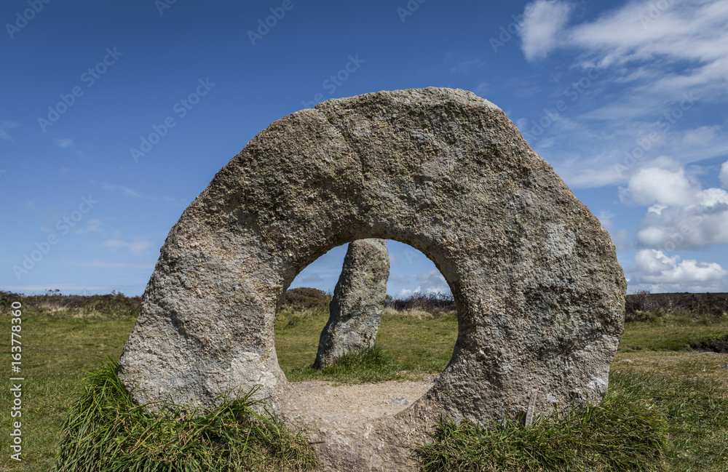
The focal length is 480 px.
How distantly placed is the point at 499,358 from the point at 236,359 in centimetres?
253

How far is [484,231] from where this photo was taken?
4.61 meters

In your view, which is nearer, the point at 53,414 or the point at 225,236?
the point at 225,236

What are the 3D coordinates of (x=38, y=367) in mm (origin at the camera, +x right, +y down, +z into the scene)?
(-7639, 3090, 11227)

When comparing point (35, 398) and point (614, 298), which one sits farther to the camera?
point (35, 398)

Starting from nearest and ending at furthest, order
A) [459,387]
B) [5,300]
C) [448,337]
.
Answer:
1. [459,387]
2. [448,337]
3. [5,300]

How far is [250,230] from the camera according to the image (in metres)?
4.74

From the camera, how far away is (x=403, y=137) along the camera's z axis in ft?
15.3

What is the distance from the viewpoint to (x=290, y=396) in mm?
4723

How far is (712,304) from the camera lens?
22.4 meters

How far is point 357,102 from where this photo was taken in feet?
15.5

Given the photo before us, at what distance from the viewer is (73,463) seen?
14.3ft

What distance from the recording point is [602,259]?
4.63 m

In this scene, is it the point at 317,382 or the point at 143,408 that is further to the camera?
the point at 317,382

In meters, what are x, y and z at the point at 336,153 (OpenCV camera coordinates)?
(-0.27, -0.80, 4.67)

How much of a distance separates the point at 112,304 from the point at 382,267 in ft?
61.6

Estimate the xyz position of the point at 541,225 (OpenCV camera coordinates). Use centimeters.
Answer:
(171, -11, 461)

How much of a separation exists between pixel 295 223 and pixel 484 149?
1978mm

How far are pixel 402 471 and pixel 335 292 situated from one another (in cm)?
646

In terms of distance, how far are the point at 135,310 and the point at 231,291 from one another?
64.9ft

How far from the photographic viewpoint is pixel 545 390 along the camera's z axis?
4.58 m

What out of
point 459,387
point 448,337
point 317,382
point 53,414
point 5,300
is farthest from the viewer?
point 5,300

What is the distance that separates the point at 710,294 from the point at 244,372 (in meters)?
32.8
